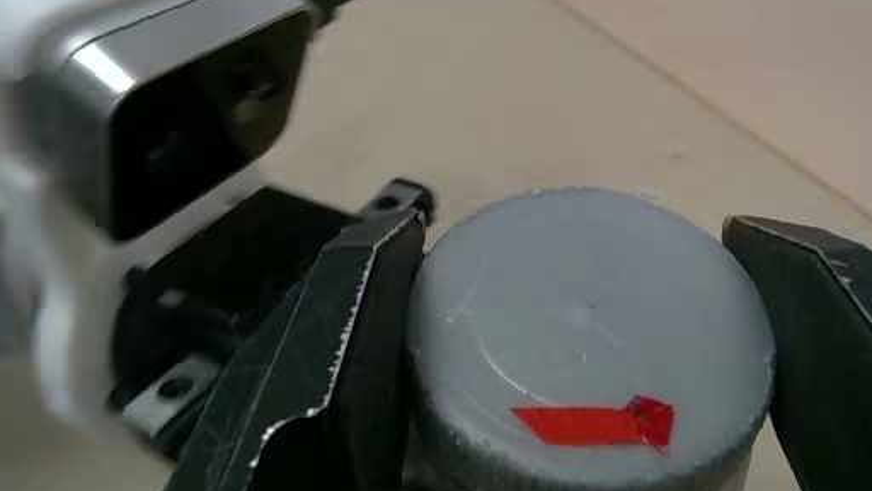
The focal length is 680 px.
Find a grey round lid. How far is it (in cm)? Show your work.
Position in the image: (583, 328)
Endpoints: (410, 302), (765, 418)
Size in pixels = √((765 − 410)² + (418 − 302)²) = 373 px
Real size ≈ 4.4 cm
Depth = focal length × real size / size in pixels = 680 × 4.4 / 373 = 8.0 cm
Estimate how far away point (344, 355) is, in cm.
6.4
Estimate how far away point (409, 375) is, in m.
0.079
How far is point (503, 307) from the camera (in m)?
0.083
